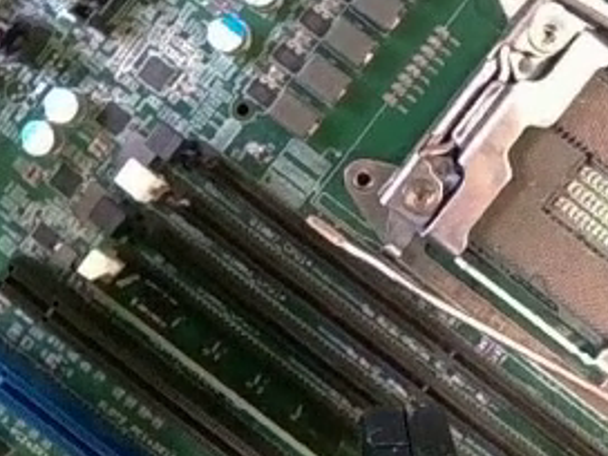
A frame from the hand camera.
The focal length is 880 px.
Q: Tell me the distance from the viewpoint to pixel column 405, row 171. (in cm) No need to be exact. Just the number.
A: 20
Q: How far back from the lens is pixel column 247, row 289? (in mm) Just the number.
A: 206
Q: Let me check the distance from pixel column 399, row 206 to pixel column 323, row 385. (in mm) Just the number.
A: 46
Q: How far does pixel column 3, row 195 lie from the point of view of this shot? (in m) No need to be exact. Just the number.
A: 0.21
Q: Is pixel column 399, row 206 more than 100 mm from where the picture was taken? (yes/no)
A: yes
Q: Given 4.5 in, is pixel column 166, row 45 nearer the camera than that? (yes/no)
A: no
